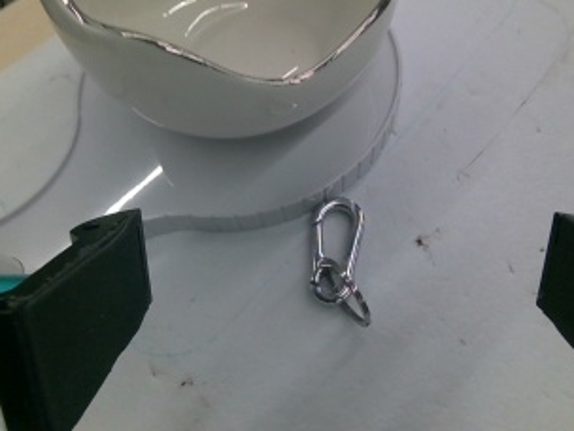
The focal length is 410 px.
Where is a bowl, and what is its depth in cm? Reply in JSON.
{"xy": [227, 53], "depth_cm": 21.1}
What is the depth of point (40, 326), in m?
0.058
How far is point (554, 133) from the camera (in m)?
0.202
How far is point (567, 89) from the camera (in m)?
0.213
